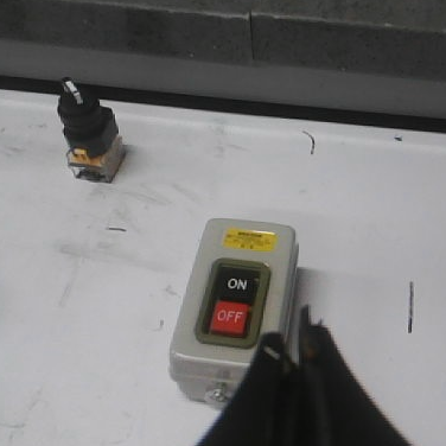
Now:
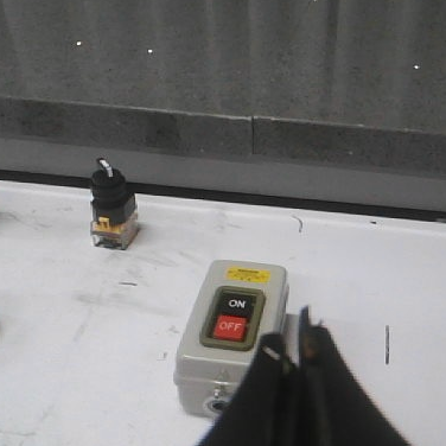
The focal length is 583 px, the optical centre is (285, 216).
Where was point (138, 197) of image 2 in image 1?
[119, 111]
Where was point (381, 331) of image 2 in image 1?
[404, 289]
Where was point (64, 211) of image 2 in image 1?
[38, 129]
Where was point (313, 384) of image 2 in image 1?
on the gripper
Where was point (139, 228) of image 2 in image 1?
[125, 152]
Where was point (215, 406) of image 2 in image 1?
[217, 397]
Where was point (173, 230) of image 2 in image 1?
[165, 153]
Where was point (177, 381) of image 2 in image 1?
[174, 377]
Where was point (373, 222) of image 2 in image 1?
[397, 138]
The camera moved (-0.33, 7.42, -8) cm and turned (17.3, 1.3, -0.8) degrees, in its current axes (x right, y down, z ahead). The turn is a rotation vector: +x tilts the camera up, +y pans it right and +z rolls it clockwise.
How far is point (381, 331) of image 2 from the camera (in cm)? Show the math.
In image 1: (404, 289)
Lens distortion: small
Without the rotation = (404, 289) rotated by (-17.3, -1.3, 0.8) degrees = (398, 482)
Parallax in y = 482 - 331 = 151 px
Pixels from centre = 482 - 216 = 266 px
Depth = (focal length × move down - pixels from centre × move ahead) / parallax = (583 × 7.42 - 266 × (-8)) / 151 = (4325.86 - (-2128)) / 151 = 6453.86 / 151 = 42.7 cm
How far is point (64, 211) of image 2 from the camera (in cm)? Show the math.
In image 1: (38, 129)
Lens distortion: small
Without the rotation = (38, 129) rotated by (-17.3, -1.3, 0.8) degrees = (22, 303)
Parallax in y = 303 - 211 = 92 px
Pixels from centre = 303 - 216 = 87 px
Depth = (focal length × move down - pixels from centre × move ahead) / parallax = (583 × 7.42 - 87 × (-8)) / 92 = (4325.86 - (-696)) / 92 = 5021.86 / 92 = 54.6 cm
